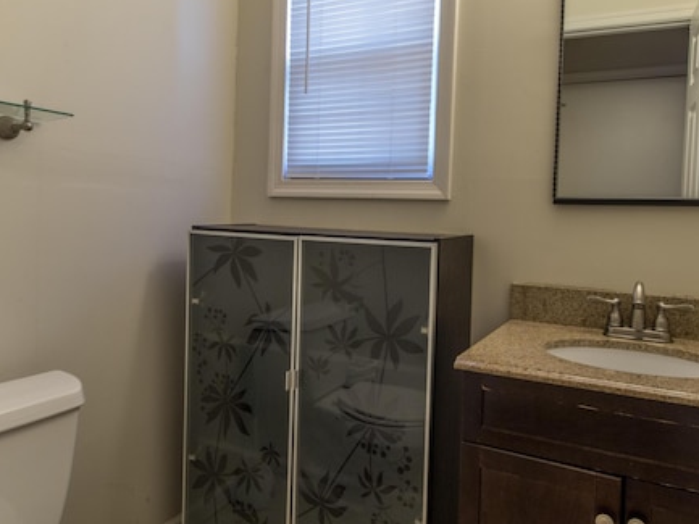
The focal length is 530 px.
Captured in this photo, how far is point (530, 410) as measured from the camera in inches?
47.3

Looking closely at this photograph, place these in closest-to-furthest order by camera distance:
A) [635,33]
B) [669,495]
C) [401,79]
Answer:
[669,495], [635,33], [401,79]

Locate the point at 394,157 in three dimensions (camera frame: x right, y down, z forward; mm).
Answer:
(171, -389, 1934)

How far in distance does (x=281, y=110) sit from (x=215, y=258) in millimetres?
680

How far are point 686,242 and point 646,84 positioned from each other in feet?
1.60

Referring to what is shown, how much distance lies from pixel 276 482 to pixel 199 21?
1.70 metres

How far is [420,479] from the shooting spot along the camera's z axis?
1.55 metres

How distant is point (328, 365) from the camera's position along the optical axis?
1.71m

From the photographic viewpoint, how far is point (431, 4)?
1817 mm

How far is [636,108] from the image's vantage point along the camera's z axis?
151 centimetres

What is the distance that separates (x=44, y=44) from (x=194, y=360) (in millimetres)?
1099

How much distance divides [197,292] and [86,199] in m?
0.47

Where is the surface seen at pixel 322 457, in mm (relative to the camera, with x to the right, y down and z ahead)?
(-81, 618, 1724)

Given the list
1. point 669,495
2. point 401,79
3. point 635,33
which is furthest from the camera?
point 401,79

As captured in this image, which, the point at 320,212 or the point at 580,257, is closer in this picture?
the point at 580,257

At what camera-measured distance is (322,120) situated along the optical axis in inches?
82.1

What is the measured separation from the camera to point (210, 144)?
2153 millimetres

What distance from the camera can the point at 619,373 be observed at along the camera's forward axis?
116 cm

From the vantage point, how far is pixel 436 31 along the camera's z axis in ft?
5.91

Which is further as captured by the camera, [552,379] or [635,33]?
[635,33]

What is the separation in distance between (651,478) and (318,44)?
71.2 inches

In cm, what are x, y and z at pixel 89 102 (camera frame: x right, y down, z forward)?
(-80, -50, 170)

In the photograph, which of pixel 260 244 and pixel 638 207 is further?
pixel 260 244
